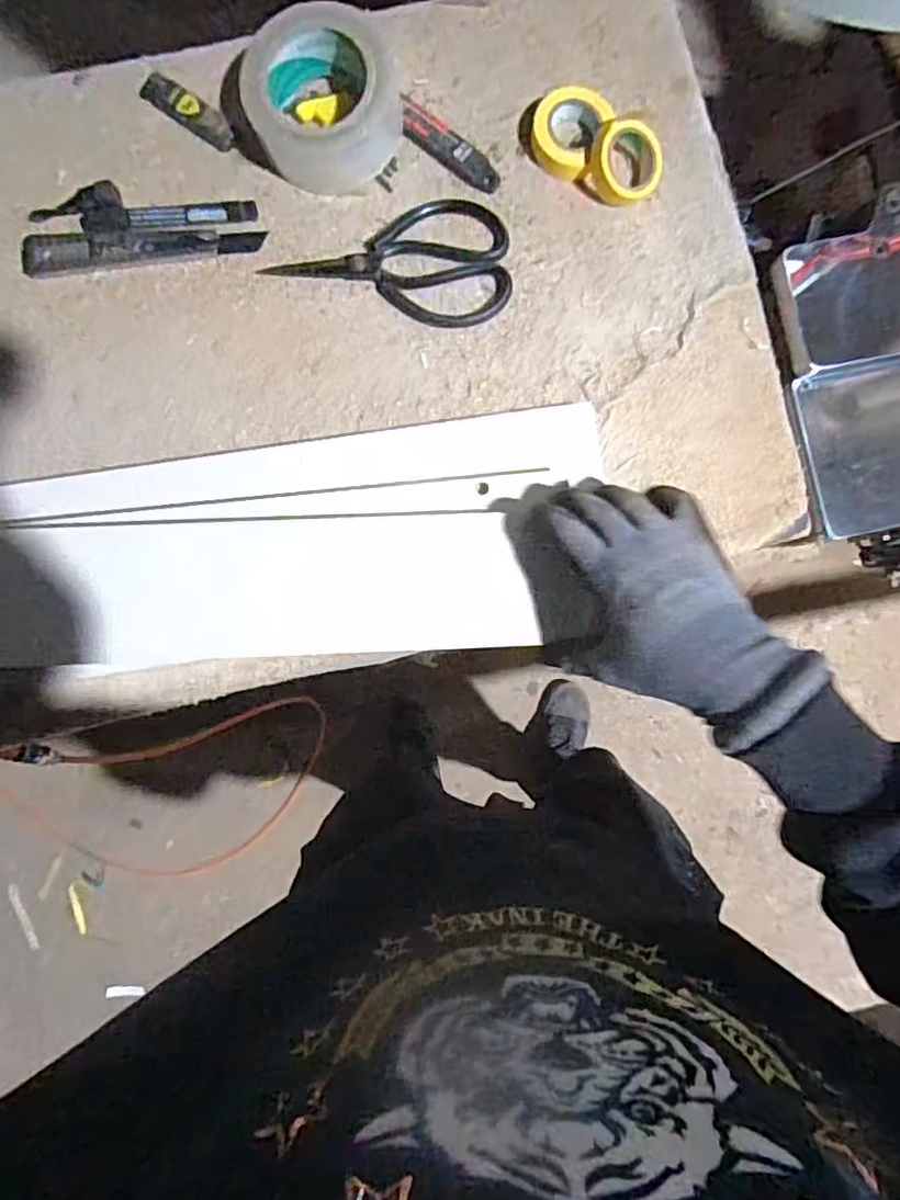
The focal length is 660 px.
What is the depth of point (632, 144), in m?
0.50
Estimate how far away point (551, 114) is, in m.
0.50
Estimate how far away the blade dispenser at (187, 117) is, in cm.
51.6
